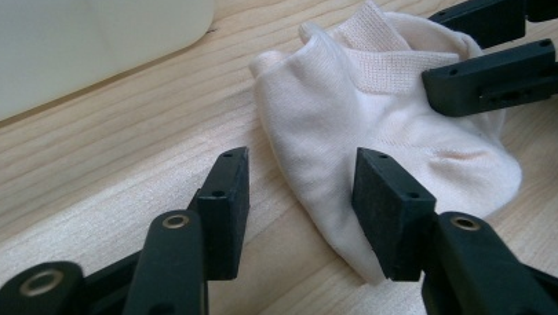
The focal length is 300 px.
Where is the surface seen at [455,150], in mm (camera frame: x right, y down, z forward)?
(56, -2, 95)

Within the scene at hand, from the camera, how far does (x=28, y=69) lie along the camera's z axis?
3.82 inches

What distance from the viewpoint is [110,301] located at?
0.195 ft

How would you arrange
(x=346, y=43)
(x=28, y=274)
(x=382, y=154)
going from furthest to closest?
(x=346, y=43), (x=382, y=154), (x=28, y=274)

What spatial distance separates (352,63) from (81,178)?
0.104 metres

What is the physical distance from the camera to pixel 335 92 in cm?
8.9

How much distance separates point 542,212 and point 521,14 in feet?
0.266

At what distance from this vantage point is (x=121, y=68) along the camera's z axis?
0.395 feet

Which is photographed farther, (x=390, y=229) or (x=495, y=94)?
(x=495, y=94)

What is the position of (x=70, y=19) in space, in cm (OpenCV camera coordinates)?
(-6.7, -4.4, 9.3)

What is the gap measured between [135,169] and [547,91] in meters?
0.147

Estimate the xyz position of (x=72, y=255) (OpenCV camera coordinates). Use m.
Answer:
(-0.066, 0.031, 0.093)

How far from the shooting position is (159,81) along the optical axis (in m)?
0.128

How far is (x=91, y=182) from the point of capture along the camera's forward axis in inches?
4.11

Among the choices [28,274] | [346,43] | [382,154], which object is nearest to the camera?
[28,274]

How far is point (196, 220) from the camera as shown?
0.066m

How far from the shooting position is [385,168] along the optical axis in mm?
79

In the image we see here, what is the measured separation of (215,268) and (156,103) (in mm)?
79

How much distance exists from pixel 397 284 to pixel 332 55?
77 mm

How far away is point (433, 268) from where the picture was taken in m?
0.067

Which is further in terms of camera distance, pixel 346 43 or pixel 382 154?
pixel 346 43

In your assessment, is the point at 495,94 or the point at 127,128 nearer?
the point at 495,94

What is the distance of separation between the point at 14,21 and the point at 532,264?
0.190m
